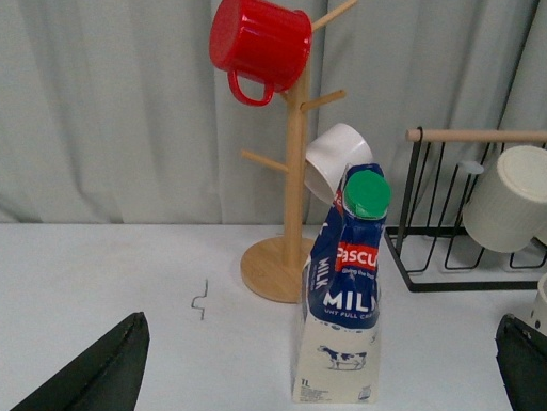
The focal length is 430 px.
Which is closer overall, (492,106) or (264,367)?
(264,367)

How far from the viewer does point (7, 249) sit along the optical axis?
583 millimetres

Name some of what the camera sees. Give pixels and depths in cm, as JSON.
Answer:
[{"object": "milk", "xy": [346, 286], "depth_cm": 30.4}]

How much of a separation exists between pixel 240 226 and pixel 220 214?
3.8 centimetres

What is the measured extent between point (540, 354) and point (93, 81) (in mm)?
521

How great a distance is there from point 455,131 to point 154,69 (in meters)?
0.35

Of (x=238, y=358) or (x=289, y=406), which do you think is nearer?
(x=289, y=406)

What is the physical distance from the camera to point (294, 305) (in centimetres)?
48.6

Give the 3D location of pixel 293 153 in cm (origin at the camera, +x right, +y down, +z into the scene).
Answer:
(2.1, -5.5, 45.3)

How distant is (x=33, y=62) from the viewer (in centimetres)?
48.8

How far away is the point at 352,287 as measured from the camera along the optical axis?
0.30 m

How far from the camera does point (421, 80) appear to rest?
528mm

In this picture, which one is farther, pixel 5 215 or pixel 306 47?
pixel 5 215

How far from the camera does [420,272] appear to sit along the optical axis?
1.772ft

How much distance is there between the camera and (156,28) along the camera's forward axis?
478 mm

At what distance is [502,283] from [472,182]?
132 millimetres

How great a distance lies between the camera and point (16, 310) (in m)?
0.47

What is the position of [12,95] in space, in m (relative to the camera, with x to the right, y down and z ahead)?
(-0.309, -0.130, 0.508)
